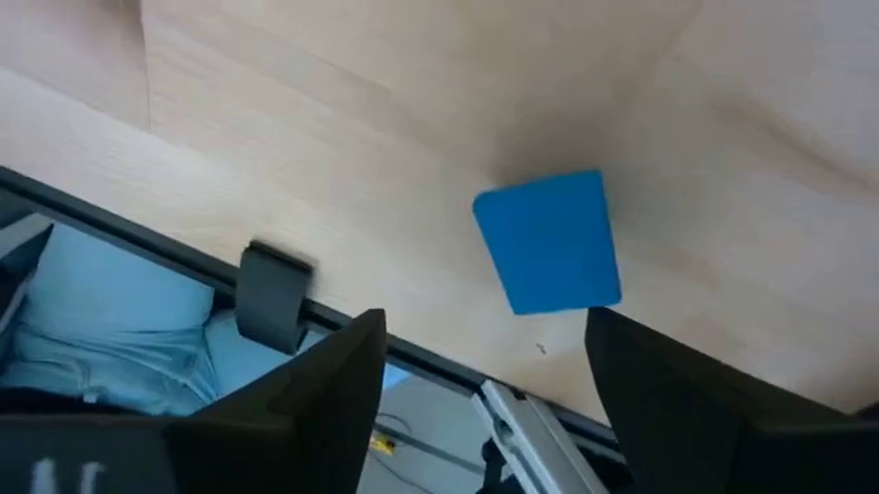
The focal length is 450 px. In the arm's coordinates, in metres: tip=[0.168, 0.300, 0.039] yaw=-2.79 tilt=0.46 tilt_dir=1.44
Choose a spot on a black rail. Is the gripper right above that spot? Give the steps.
Black rail: pixel (138, 236)
Where the gripper would land: (492, 285)
Error right in the picture ≈ -0.143 m
Error up in the picture ≈ -0.030 m, ignoring height (the point only appears above the landing spot because of the viewpoint)
Picture right, in the arm's axes = (cos(yaw), sin(yaw)) = (cos(-2.79), sin(-2.79)) = (-0.939, -0.344)
Picture up, in the arm's axes = (-sin(yaw), cos(yaw)) = (0.344, -0.939)
Move = error right × picture right + error up × picture up = -0.143 × (-0.939, -0.344) + (-0.030) × (0.344, -0.939) = (0.124, 0.077) m
New position = tip + move = (0.168, 0.300) + (0.124, 0.077) = (0.292, 0.377) m
Distance to move = √(0.124² + 0.077²) = 0.146 m
Lined up (within 0.02 m)? 0.146 ≥ 0.02, so no
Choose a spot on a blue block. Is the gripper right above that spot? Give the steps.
Blue block: pixel (550, 239)
Where the gripper would land: (492, 285)
Error right in the picture ≈ 0.013 m
Error up in the picture ≈ 0.017 m
Picture right, in the arm's axes = (cos(yaw), sin(yaw)) = (cos(-2.79), sin(-2.79)) = (-0.939, -0.344)
Picture up, in the arm's axes = (-sin(yaw), cos(yaw)) = (0.344, -0.939)
Move = error right × picture right + error up × picture up = 0.013 × (-0.939, -0.344) + 0.017 × (0.344, -0.939) = (-0.006, -0.020) m
New position = tip + move = (0.168, 0.300) + (-0.006, -0.020) = (0.162, 0.280) m
Distance to move = √((-0.006)² + (-0.020)²) = 0.021 m
Lined up (within 0.02 m)? 0.021 ≥ 0.02, so no
